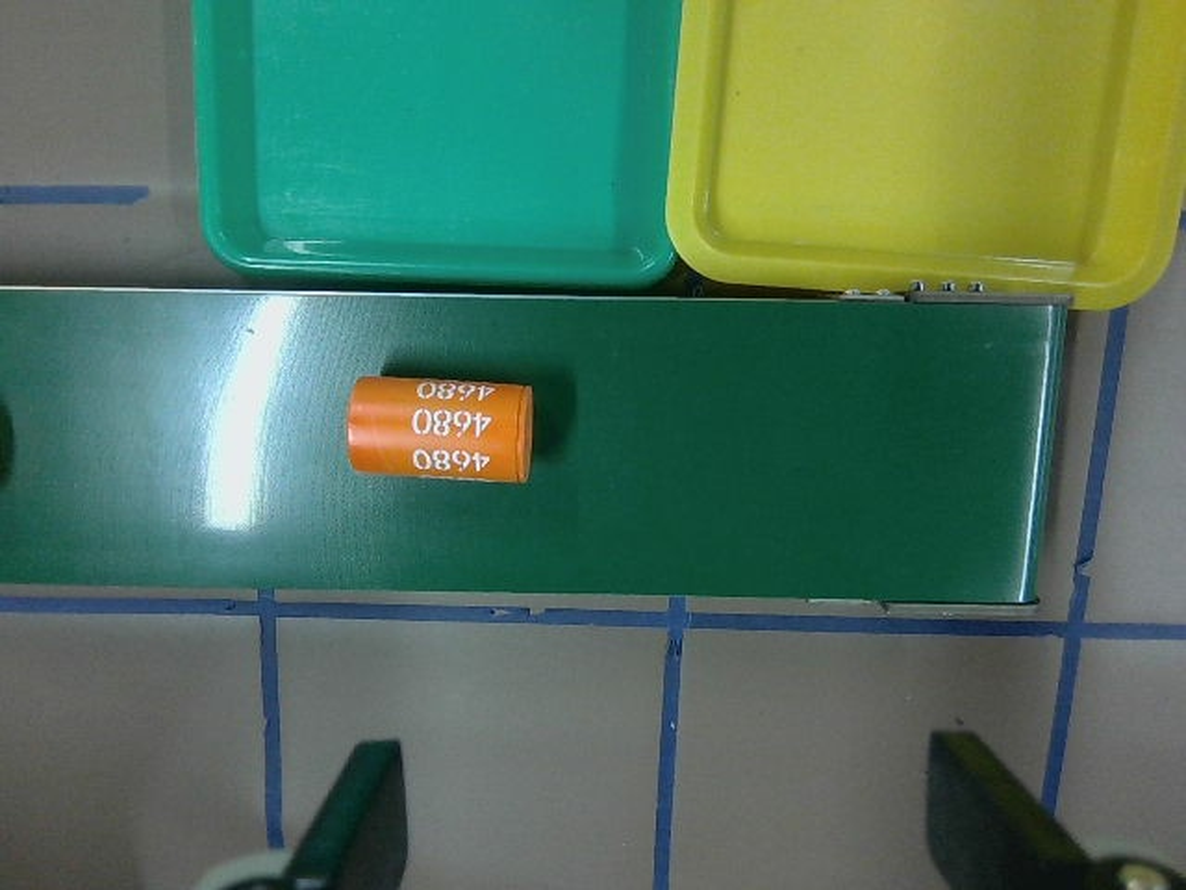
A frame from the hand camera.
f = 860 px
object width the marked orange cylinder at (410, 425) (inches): 1.8
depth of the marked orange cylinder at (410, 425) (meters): 0.391
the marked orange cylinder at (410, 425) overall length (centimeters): 8.4
